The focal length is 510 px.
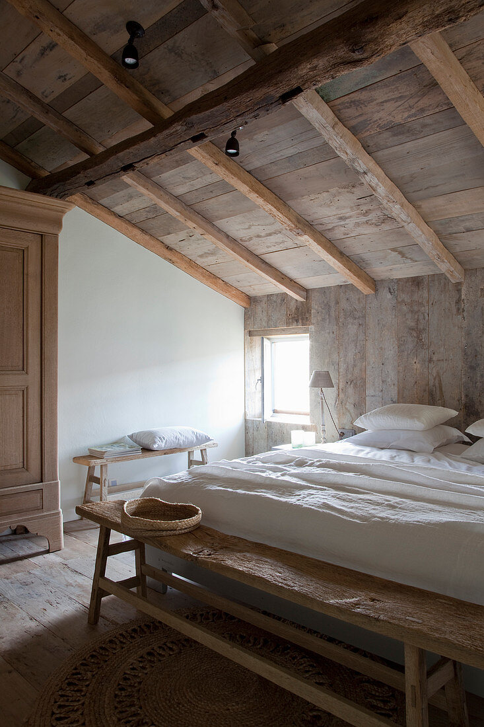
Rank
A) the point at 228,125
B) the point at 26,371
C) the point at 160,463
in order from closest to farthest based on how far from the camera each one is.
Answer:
the point at 228,125, the point at 26,371, the point at 160,463

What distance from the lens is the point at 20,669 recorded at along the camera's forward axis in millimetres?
1865

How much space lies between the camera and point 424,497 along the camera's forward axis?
1.92 metres

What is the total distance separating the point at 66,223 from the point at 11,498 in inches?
78.7

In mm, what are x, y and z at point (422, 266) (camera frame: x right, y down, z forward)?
(1317, -704, 3695)

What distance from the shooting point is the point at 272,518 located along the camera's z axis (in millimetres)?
1887

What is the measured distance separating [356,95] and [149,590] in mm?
2586

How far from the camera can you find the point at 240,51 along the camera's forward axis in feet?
7.82

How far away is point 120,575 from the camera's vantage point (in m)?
2.64

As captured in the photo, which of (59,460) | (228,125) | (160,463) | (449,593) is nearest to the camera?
(449,593)

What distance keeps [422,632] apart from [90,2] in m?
2.75

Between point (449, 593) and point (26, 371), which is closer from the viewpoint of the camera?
point (449, 593)

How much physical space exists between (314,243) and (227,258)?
39.6 inches

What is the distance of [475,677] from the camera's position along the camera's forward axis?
1.56 metres

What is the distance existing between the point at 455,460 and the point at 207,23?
101 inches

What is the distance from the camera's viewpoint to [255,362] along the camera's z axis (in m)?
5.10

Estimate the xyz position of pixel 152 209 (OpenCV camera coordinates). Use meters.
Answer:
(-0.67, -1.16, 3.82)

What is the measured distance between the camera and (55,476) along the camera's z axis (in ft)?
10.4

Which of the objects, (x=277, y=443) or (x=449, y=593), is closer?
(x=449, y=593)

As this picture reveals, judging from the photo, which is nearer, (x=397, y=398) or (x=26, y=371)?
(x=26, y=371)

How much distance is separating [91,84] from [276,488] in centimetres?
242

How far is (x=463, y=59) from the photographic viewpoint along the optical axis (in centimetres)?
210

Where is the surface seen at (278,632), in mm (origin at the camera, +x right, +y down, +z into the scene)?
(121, 896, 1695)
